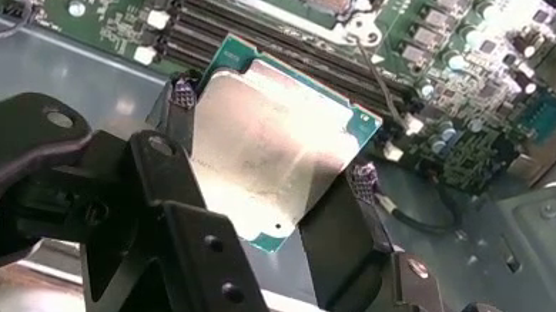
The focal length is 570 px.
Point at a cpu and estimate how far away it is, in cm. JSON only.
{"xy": [268, 160], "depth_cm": 15.1}
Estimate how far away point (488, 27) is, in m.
0.289
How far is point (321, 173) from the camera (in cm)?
15.3
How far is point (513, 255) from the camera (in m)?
0.270
